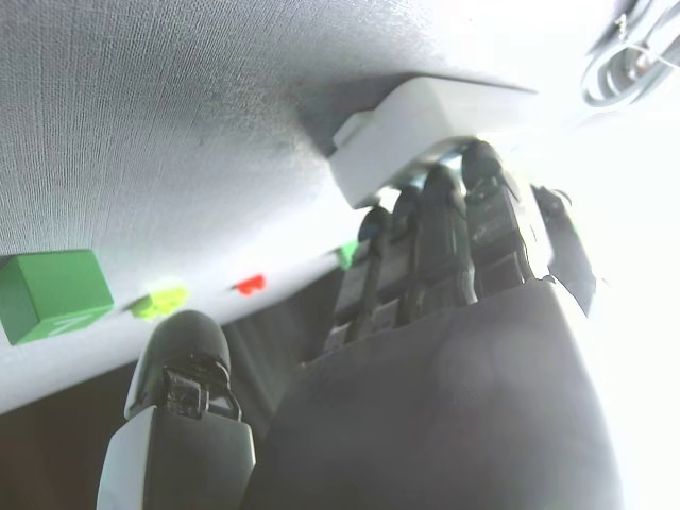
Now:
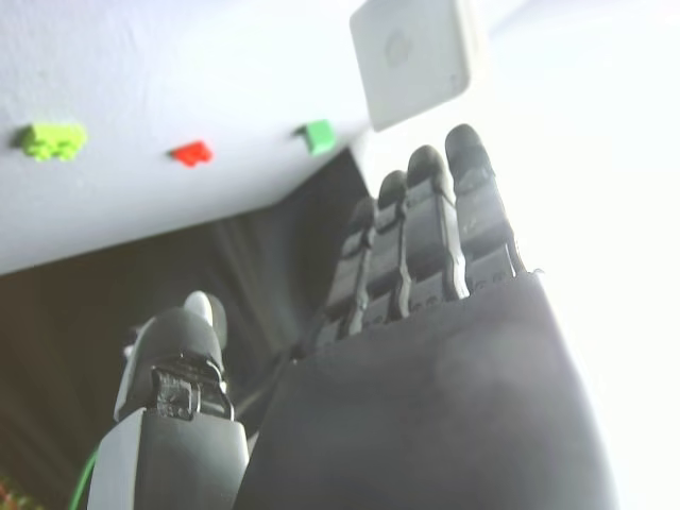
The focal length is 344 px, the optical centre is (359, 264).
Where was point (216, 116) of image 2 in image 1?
[282, 256]
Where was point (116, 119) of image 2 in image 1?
[212, 275]
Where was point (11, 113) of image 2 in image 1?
[138, 288]
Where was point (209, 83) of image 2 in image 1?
[292, 239]
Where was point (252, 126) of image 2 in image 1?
[303, 256]
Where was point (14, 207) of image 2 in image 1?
[85, 352]
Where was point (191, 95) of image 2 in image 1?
[275, 248]
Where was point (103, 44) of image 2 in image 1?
[240, 235]
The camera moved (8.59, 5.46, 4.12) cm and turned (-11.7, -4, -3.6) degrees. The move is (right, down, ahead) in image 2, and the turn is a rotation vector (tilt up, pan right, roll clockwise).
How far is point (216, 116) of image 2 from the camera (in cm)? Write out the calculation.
In image 1: (282, 256)
Lens distortion: small
Corrected for the turn = (282, 256) rotated by (11.7, 4, 3.6) degrees = (308, 181)
Parallax in x = 308 − 216 = 92 px
Pixels from centre = 308 − 359 = -51 px
Depth = (focal length × move right − pixels from centre × move ahead) / parallax = (344 × 8.59 − (-51) × 4.12) / 92 = (2954.96 − (-210.12)) / 92 = 3165.08 / 92 = 34.4 cm
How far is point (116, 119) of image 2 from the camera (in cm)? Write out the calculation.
In image 1: (212, 275)
Lens distortion: small
Corrected for the turn = (212, 275) rotated by (11.7, 4, 3.6) degrees = (239, 196)
Parallax in x = 239 − 116 = 123 px
Pixels from centre = 239 − 359 = -120 px
Depth = (focal length × move right − pixels from centre × move ahead) / parallax = (344 × 8.59 − (-120) × 4.12) / 123 = (2954.96 − (-494.4)) / 123 = 3449.36 / 123 = 28.0 cm
